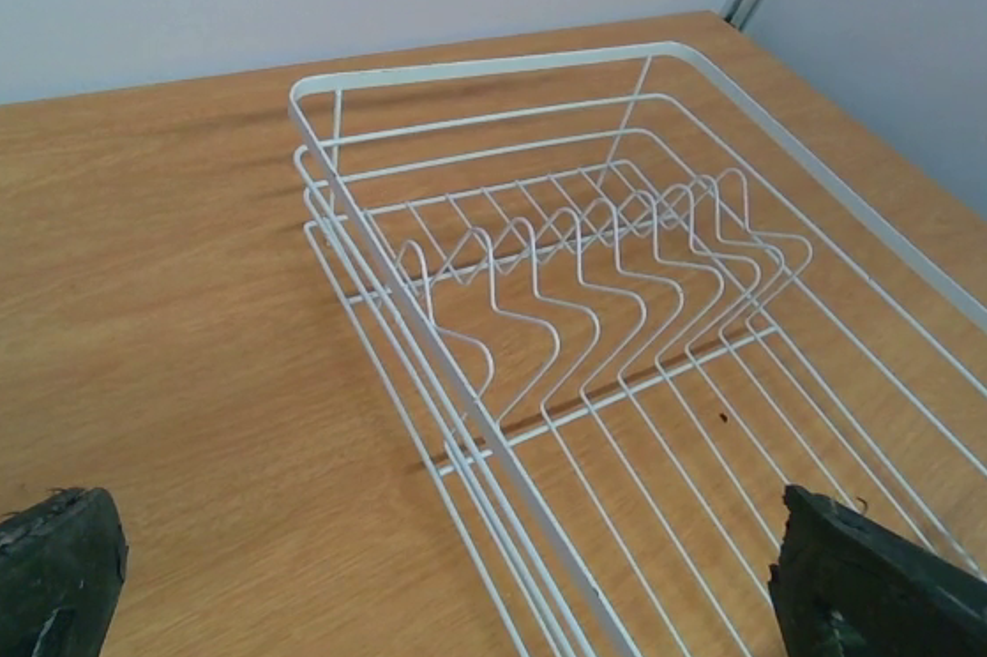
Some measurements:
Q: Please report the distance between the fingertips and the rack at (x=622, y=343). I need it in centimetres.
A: 37.6 centimeters
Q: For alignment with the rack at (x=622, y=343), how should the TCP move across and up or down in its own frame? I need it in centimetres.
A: 11.5 centimeters right / 15.9 centimeters down
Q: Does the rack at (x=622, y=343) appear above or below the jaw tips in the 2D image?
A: above
